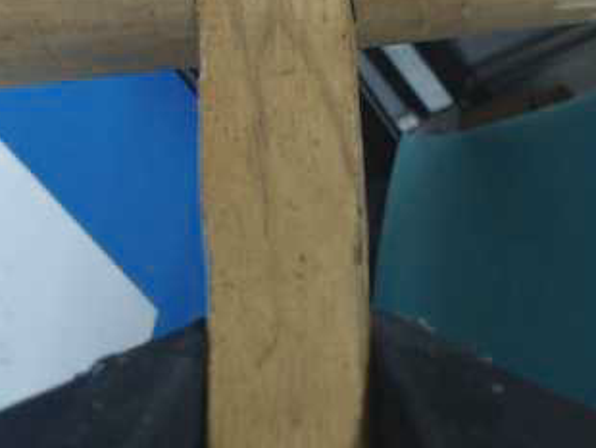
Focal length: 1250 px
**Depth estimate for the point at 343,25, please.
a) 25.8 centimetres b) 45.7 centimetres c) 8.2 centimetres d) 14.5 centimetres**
d

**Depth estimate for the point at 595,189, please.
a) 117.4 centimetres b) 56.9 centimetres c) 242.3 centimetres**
b

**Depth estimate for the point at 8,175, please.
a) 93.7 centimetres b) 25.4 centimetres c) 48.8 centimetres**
c

